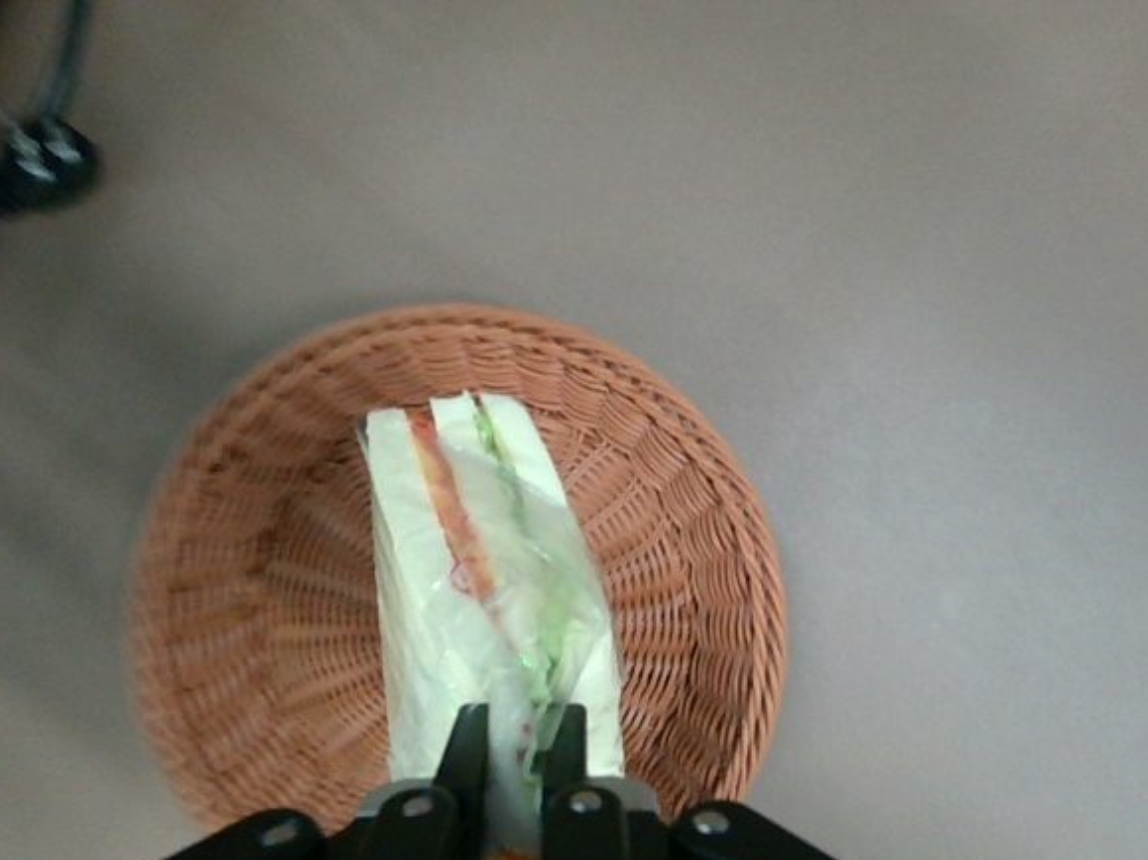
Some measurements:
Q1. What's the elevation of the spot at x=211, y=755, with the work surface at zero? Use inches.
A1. 1.8 inches.

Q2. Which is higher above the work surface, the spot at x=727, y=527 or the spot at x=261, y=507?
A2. The spot at x=727, y=527.

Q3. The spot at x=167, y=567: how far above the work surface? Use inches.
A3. 2.1 inches.

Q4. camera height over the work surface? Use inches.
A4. 15.2 inches.

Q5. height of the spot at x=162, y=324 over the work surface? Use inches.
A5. 0.0 inches.

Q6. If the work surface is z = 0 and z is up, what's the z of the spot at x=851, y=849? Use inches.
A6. 0.0 inches.

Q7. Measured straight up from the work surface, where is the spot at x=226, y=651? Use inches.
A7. 1.1 inches.

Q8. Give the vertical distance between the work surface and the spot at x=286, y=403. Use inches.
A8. 1.9 inches.

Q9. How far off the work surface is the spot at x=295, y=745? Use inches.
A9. 0.7 inches.

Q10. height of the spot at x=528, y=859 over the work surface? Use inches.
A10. 10.4 inches.

